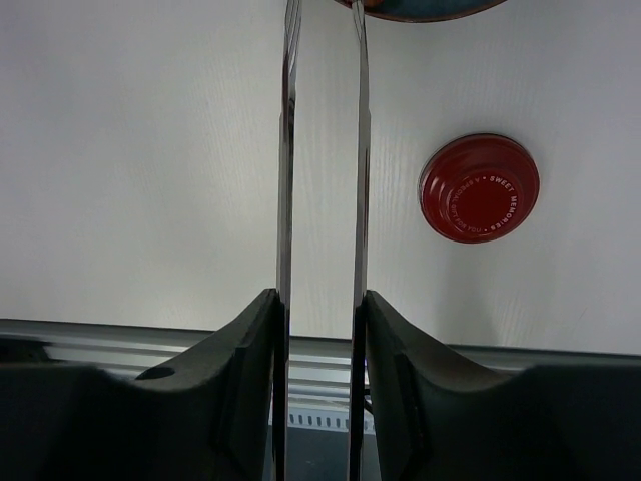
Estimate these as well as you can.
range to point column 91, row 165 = 33cm.
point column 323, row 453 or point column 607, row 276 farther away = Point column 323, row 453.
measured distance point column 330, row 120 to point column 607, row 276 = 26cm.
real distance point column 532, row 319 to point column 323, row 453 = 32cm.
